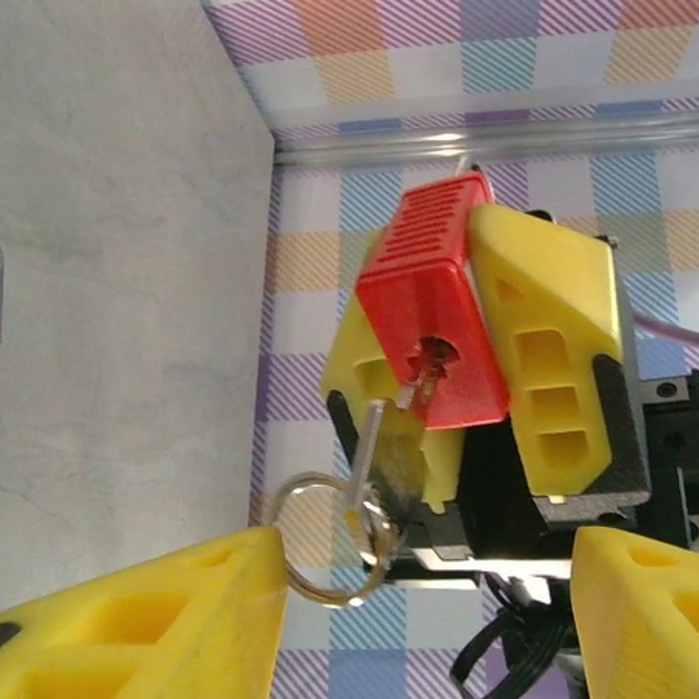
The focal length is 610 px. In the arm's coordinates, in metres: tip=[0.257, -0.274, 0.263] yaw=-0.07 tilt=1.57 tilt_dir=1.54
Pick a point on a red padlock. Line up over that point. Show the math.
Red padlock: at (436, 317)
Where the gripper would land: left of the picture
Offset right in the picture ≈ -0.025 m (measured in the arm's xy plane; from this camera angle, the point appears right of the landing spot)
Offset up in the picture ≈ 0.036 m
Picture right, in the arm's axes = (cos(yaw), sin(yaw)) = (cos(-0.07), sin(-0.07)) = (0.998, -0.070)
Picture up, in the arm's axes = (-sin(yaw), cos(yaw)) = (0.070, 0.998)
Move = offset right * picture right + offset up * picture up = -0.025 * (0.998, -0.070) + 0.036 * (0.070, 0.998) = (-0.022, 0.038) m
Goal = tip + move = (0.257, -0.274) + (-0.022, 0.038) = (0.235, -0.236) m
Distance to move = sqrt((-0.022)^2 + 0.038^2) = 0.044 m
Lined up before moving (within 0.02 m)? 0.044 >= 0.02, so no
